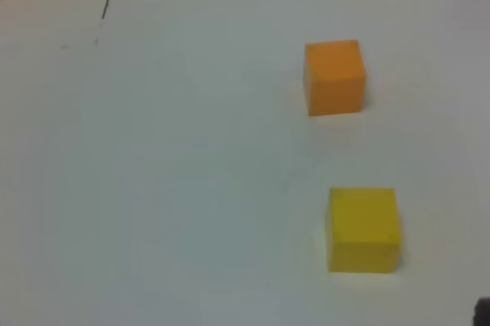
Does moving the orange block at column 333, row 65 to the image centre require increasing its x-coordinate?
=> no
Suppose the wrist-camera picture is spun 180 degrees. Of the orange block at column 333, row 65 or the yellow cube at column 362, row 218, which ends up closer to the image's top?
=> the yellow cube
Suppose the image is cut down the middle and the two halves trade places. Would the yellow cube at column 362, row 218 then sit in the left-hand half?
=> yes
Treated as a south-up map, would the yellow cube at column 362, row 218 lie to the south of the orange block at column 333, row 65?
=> no
